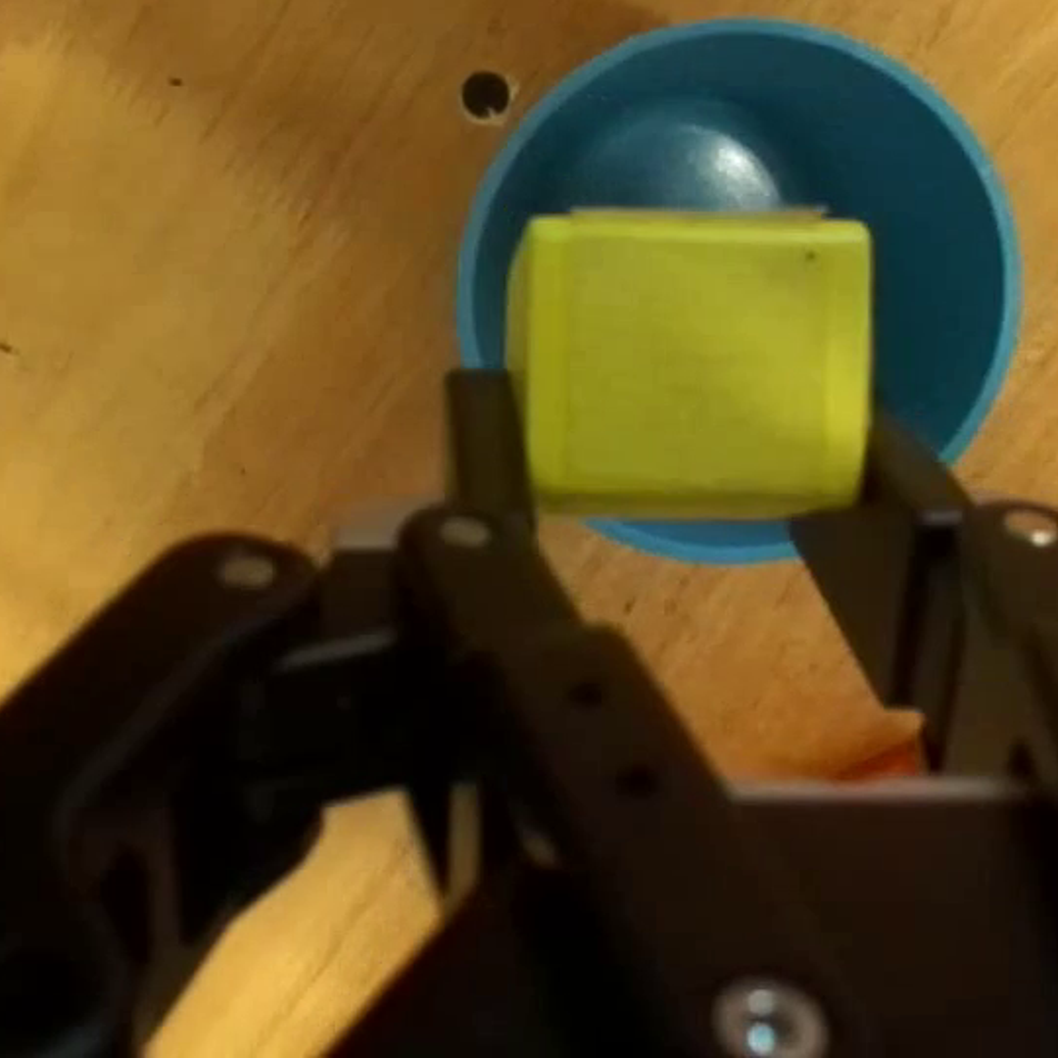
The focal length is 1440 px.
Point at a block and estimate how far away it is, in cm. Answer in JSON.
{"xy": [696, 361], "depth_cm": 15.1}
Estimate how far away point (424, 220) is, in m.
0.290
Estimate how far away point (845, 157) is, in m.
0.248
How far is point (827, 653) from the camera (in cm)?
29.9
